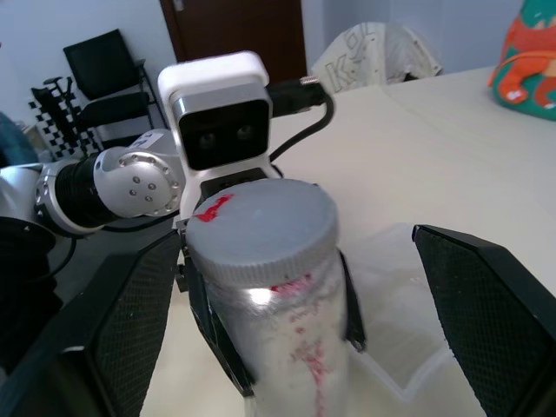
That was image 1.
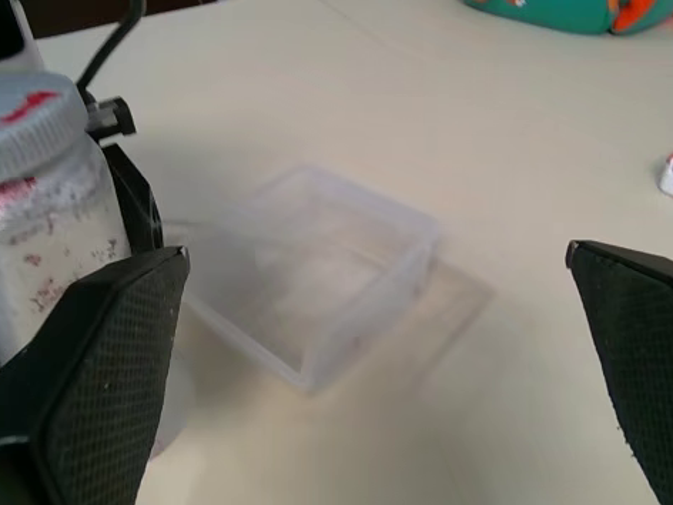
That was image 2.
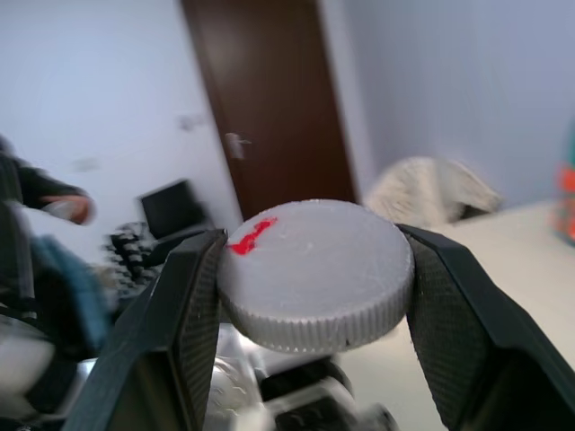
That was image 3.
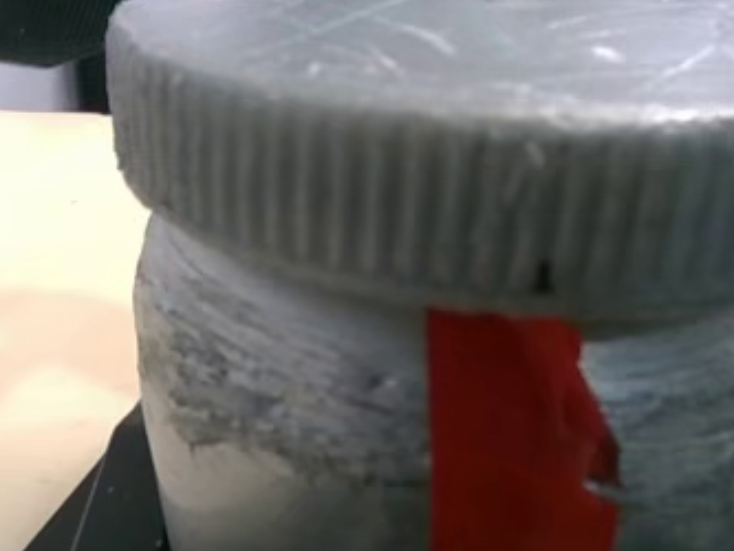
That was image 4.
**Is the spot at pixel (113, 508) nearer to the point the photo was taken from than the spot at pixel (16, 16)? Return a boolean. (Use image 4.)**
True

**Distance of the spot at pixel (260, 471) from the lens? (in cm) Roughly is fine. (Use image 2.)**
24

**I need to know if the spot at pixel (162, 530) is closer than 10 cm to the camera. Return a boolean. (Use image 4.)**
True

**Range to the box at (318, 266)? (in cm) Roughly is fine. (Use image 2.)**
33

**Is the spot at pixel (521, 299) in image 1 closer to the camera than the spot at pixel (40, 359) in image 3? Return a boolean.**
True

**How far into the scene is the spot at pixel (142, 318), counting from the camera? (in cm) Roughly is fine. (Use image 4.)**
6

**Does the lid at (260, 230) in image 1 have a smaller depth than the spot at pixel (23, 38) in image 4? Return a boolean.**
True

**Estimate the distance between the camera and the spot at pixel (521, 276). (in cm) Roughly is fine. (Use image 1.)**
7

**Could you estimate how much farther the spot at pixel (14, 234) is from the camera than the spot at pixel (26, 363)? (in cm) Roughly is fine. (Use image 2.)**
6

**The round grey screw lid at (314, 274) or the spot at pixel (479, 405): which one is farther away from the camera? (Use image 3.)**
round grey screw lid at (314, 274)

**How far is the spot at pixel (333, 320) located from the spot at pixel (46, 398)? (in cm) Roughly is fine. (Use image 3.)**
29

